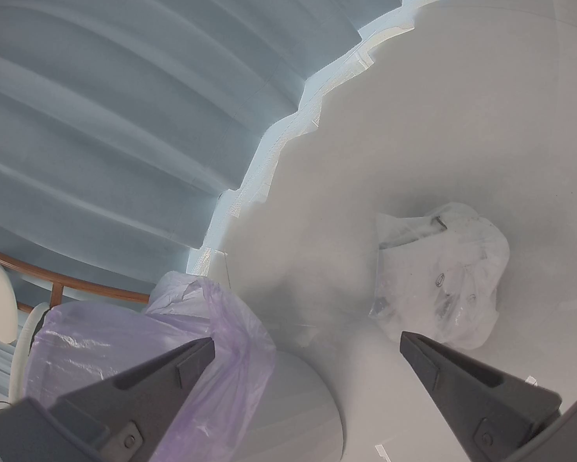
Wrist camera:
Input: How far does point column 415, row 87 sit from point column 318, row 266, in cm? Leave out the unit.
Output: 29.2
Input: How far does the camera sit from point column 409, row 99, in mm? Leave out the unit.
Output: 223
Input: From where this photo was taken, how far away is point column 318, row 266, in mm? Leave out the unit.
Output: 249
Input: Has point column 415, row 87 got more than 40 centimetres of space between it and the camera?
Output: No
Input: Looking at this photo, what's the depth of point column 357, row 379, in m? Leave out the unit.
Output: 0.161
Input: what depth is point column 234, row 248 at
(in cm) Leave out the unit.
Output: 43.4
